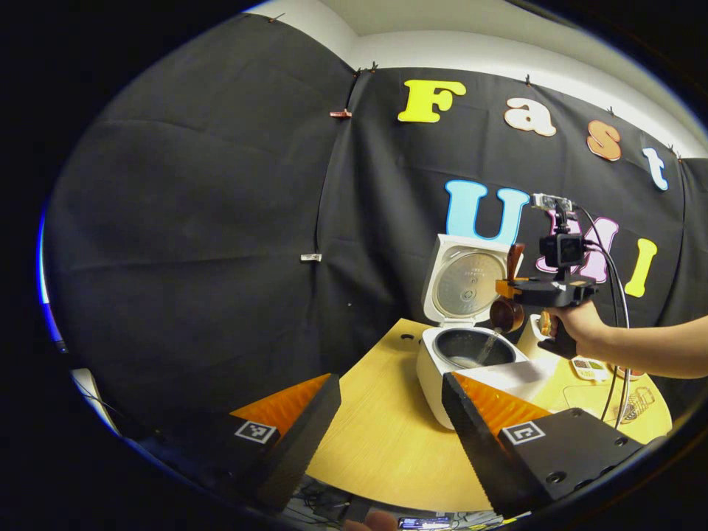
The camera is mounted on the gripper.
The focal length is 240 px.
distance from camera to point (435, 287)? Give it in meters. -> 0.540 meters
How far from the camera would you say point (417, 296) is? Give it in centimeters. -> 94.6 centimeters
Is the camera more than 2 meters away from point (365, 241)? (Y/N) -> N
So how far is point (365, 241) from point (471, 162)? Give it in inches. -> 23.0 inches
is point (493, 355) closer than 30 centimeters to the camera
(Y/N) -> N
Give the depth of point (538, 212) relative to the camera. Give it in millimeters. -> 686 millimeters
